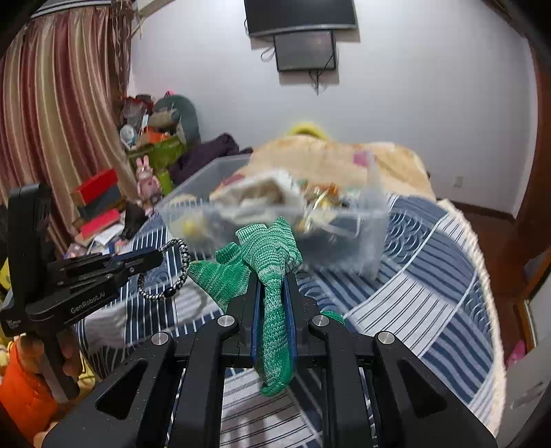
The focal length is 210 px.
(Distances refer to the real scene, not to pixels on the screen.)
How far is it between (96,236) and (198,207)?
2.713ft

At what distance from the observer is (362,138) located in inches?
51.68

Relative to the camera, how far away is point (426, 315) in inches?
5.24

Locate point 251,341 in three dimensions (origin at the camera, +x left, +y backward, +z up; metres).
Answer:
(0.006, -0.068, -0.040)

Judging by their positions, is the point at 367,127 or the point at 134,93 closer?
the point at 367,127

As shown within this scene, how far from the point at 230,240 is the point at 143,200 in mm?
1050

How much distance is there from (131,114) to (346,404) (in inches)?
87.21

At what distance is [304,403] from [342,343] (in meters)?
0.094

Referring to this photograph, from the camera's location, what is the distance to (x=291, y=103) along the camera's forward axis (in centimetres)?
132.3

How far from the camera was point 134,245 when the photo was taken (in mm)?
322

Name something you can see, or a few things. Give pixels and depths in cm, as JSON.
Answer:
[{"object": "dark screen", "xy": [305, 50], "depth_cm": 99.0}, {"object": "pale wall", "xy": [413, 86], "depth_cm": 93.2}, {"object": "floppy green knitted glove", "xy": [267, 262], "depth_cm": 11.6}]

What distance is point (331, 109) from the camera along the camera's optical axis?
126.3 centimetres

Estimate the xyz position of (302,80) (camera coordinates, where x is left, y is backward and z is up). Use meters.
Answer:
(-0.230, -1.194, 1.021)

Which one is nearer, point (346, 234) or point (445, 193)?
point (346, 234)

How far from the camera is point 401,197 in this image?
25.5 centimetres

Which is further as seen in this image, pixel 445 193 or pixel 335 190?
pixel 445 193

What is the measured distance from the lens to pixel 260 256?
0.122m

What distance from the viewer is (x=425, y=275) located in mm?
162
